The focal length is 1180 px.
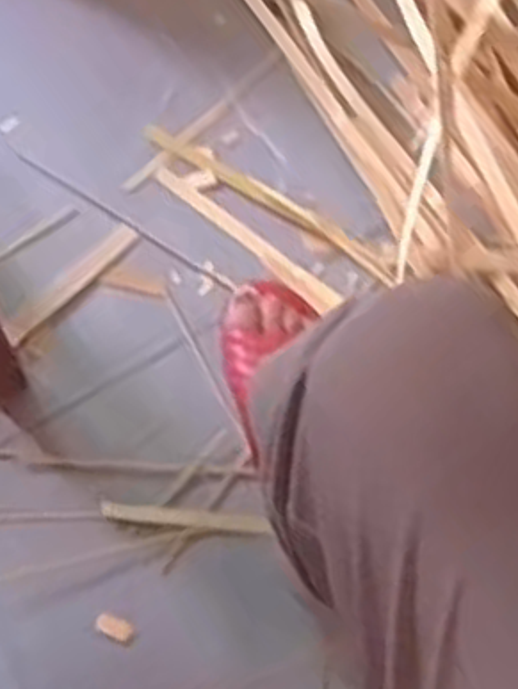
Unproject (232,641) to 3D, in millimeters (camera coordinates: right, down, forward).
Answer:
(-20, 201, 851)

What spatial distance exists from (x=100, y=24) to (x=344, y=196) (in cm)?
26.0

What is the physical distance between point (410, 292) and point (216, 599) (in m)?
0.499

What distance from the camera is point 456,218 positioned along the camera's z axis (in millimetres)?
948

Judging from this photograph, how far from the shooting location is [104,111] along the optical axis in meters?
0.969

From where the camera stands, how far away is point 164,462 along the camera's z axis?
897 millimetres

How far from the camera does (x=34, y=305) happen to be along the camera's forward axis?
92.1 cm

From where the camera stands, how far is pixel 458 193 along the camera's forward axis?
95.0cm

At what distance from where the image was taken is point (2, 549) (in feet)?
2.837

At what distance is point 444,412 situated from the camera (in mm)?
399

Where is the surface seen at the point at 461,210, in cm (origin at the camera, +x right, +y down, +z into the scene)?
(16.0, -10.7, 94.9)

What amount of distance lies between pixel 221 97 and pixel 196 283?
168mm

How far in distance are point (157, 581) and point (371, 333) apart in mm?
501

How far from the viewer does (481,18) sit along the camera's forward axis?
95.6 centimetres

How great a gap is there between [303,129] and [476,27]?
0.162 metres

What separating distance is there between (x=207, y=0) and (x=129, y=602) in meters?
0.506

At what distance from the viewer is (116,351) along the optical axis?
915 mm

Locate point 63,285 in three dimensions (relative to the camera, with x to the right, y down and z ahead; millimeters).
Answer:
(-154, -46, 927)
